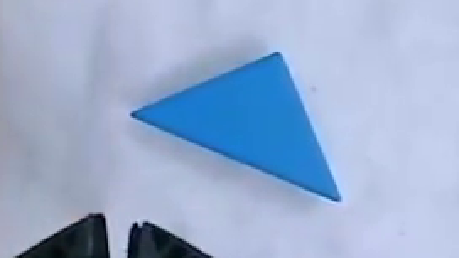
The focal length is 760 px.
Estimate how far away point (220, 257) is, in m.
0.169
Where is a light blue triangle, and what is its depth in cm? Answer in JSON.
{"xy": [245, 125], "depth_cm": 16.2}
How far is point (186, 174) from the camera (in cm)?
16.9
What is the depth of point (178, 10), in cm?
16.9
